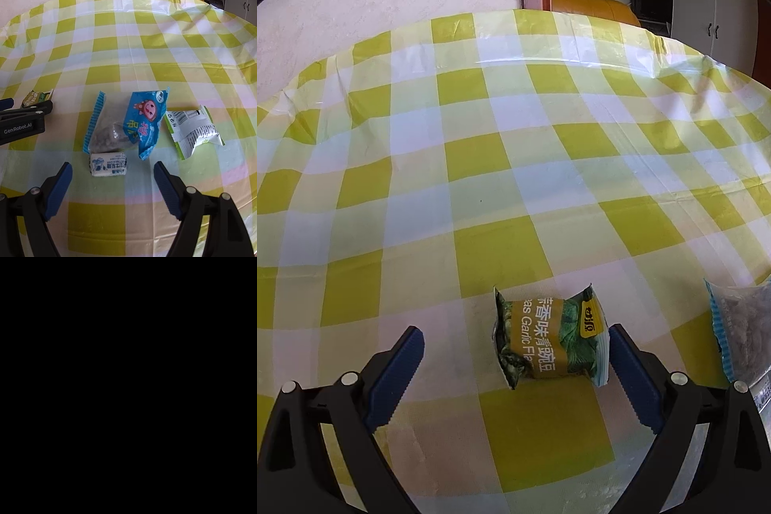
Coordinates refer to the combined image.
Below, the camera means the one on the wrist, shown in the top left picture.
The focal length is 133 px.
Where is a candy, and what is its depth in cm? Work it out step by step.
Position in the image: (108, 164)
Opposite edges: (89, 165), (126, 163)
Size in pixels = sqrt((126 - 89)**2 + (165 - 163)**2) = 37 px
Real size ~ 3.4 cm
Distance = focal length * real size / size in pixels = 133 * 3.4 / 37 = 12.2 cm
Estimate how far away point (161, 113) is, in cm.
11.3
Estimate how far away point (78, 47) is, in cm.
26.4
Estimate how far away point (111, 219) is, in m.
0.10
